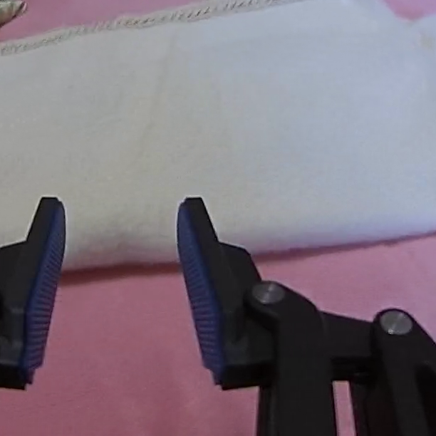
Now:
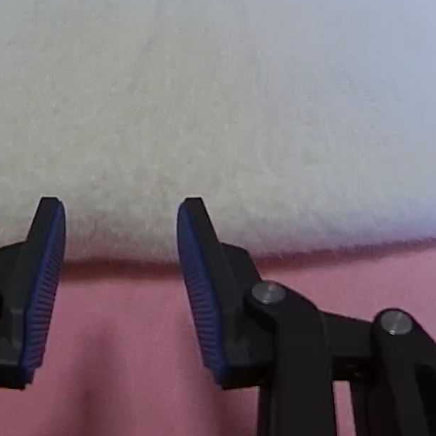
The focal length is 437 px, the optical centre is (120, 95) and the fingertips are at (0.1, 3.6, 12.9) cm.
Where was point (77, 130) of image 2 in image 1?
[95, 190]
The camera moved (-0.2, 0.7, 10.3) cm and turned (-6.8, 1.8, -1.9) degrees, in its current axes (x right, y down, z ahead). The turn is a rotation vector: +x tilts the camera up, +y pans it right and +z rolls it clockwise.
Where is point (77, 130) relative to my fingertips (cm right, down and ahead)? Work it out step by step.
Match in image 1: (95, 190)
Lens distortion: too large to triangulate
Estimated depth ≈ 21.0 cm
Right of the camera = (x - centre x) · depth / focal length = (77 - 120) · 21.0 / 437 = -2.1 cm
Down from the camera = (y - centre y) · depth / focal length = (130 - 95) · 21.0 / 437 = 1.7 cm
From the fingertips = (right, down, depth) - fingertips = (-2.1, 1.7, 21.0) - (0.1, 3.6, 12.9) = (-2.2, -1.9, 8.1) cm
Between the fingers? no
